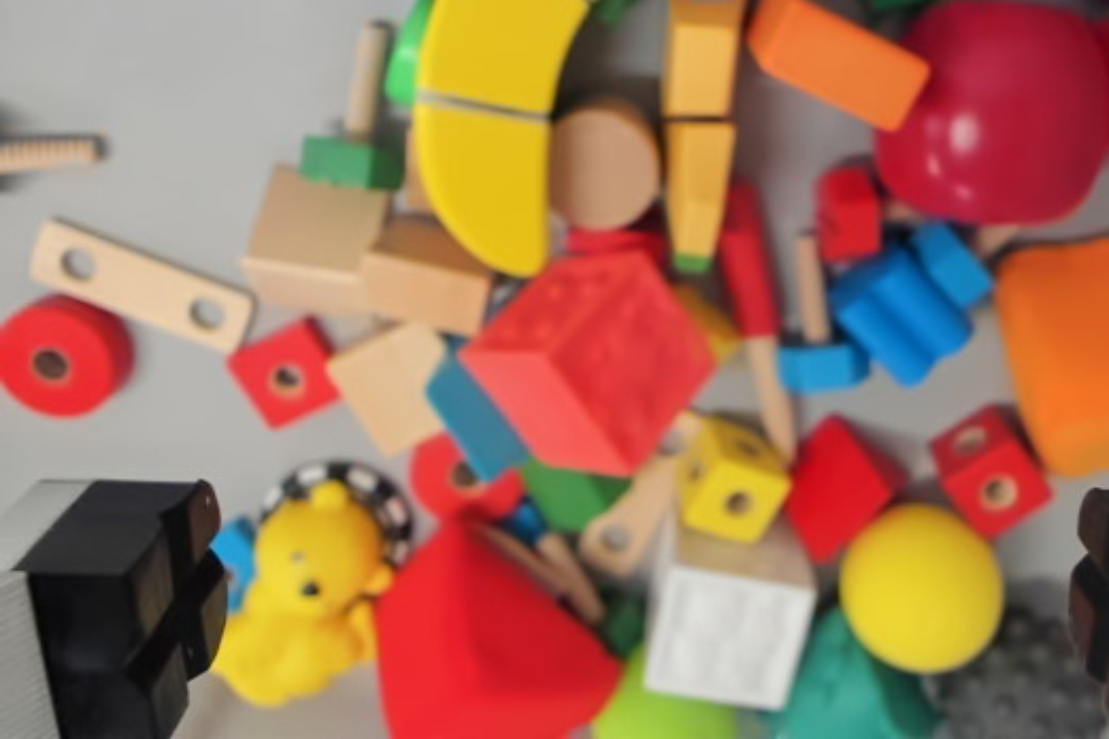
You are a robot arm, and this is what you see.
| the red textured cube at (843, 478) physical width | 4.5 cm. |
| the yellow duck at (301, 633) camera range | 44.1 cm. |
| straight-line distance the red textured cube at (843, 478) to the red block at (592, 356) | 13.1 cm. |
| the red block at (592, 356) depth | 35.1 cm. |
